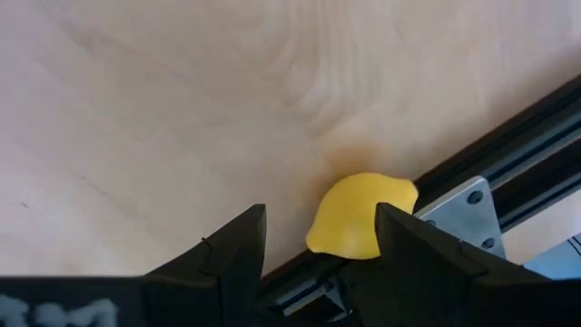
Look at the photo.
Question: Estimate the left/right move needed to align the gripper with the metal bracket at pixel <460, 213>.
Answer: 87 mm to the right.

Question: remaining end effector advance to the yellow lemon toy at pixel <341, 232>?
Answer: 30 mm.

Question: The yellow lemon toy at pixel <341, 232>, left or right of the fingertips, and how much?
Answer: 14 mm to the right.

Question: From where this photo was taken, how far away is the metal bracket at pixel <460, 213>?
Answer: 170 mm.

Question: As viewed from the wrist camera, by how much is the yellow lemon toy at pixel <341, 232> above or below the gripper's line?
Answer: 27 mm down.

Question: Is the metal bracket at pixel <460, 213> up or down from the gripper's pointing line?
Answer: Down.

